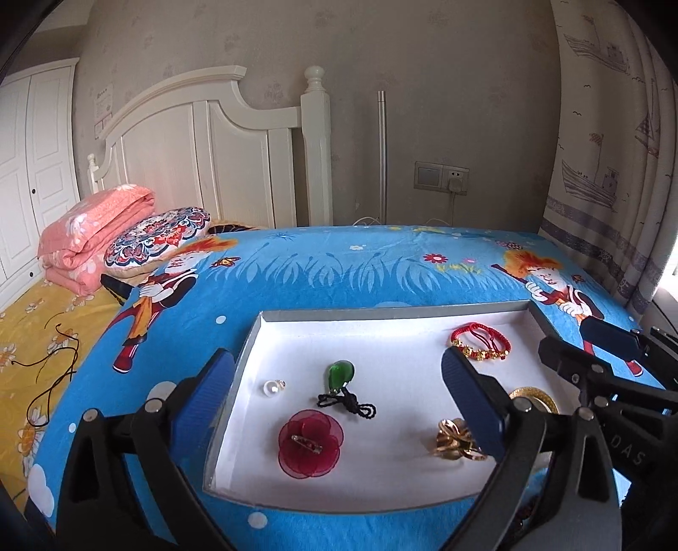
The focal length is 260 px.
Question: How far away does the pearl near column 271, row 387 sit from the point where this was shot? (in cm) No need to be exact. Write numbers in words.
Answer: Nineteen centimetres.

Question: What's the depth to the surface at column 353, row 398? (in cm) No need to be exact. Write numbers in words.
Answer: Eighteen centimetres.

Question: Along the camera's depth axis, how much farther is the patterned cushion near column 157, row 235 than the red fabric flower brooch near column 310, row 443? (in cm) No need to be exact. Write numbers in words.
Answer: Forty-four centimetres.

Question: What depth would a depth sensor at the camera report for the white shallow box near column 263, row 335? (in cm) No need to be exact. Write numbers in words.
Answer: Twenty-three centimetres.

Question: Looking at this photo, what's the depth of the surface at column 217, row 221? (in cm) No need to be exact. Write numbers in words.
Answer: Ninety-one centimetres.

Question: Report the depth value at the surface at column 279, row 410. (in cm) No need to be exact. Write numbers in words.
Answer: Eighteen centimetres.

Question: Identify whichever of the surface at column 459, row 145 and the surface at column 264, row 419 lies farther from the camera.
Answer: The surface at column 459, row 145.

